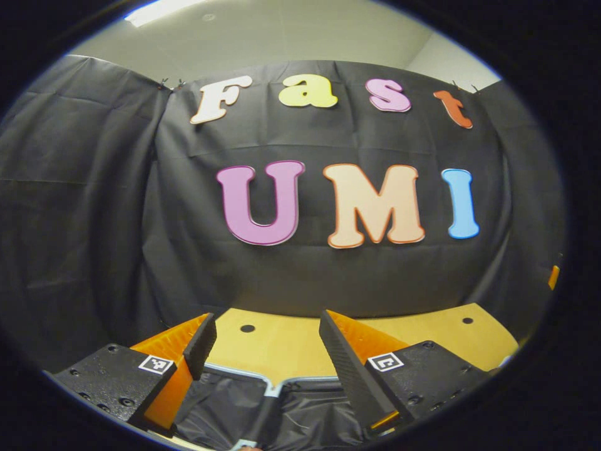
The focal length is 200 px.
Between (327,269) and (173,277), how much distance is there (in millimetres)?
638

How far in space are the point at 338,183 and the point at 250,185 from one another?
0.276m

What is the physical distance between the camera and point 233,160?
599 mm

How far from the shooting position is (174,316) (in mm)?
737

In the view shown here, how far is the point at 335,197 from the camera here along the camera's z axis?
59.7 centimetres

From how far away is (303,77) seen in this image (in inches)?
20.60

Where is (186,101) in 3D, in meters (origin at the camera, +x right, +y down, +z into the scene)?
(-0.445, -0.601, 0.584)

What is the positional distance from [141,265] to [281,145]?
2.667 ft

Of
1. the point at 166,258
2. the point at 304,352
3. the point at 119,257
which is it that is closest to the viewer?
the point at 304,352

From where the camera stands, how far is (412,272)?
604 millimetres

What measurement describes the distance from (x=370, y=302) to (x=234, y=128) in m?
0.826

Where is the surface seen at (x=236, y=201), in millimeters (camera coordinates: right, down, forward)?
(-203, -90, 619)

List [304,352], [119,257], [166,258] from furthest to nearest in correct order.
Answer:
[166,258]
[119,257]
[304,352]

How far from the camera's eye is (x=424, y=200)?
0.575m

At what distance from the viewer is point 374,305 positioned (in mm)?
627

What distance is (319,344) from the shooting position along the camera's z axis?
0.410 metres

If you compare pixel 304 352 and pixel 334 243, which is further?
pixel 334 243

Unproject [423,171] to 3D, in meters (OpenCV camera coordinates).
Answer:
(0.423, -0.200, 0.562)

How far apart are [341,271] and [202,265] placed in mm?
508

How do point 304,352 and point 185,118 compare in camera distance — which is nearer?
point 304,352

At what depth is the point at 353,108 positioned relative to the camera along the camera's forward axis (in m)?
0.538

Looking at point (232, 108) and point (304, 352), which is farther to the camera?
point (232, 108)

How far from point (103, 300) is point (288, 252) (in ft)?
2.431
